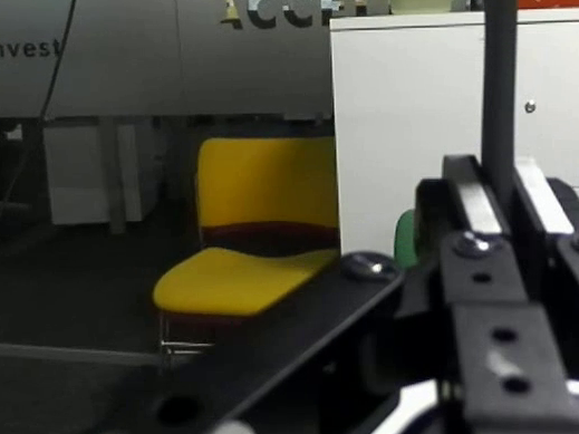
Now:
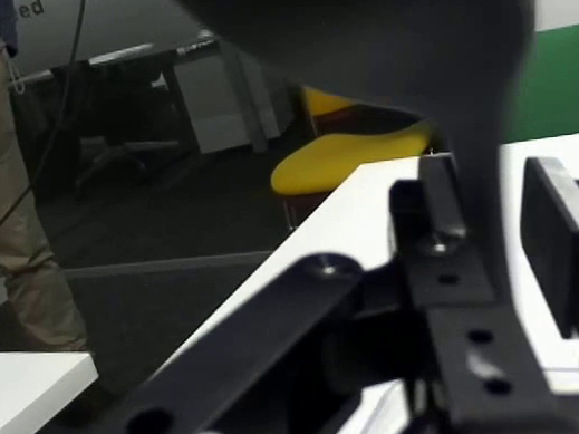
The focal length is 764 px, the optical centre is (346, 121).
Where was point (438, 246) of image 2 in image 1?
on the gripper
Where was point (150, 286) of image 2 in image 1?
out of view
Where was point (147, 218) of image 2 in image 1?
out of view
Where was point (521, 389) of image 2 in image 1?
on the gripper
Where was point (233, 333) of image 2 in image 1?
on the gripper
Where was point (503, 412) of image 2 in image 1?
on the gripper
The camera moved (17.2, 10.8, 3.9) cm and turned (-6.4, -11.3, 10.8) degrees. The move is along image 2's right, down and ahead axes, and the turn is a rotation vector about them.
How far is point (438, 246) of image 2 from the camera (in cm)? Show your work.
Match in image 1: it moves with the camera, so can't triangulate
Depth by eye ≈ 12.6 cm
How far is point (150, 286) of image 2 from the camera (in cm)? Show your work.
Match in image 1: out of view, so can't triangulate
Depth by eye ≈ 284.2 cm
